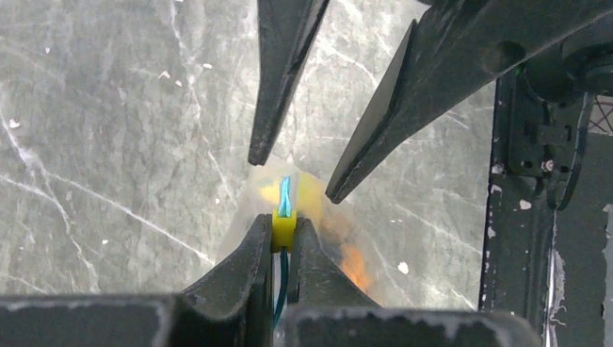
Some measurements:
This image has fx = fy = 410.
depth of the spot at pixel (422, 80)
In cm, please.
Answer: The spot at pixel (422, 80) sits about 10.8 centimetres away.
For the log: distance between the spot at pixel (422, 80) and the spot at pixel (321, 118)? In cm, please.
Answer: Roughly 28.1 centimetres.
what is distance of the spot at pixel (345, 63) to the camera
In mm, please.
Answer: Maybe 394 millimetres.
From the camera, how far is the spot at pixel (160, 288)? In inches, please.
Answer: Depth: 14.4 inches.
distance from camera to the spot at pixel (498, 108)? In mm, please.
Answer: 391 millimetres.
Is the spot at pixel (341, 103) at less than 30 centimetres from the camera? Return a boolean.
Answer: false
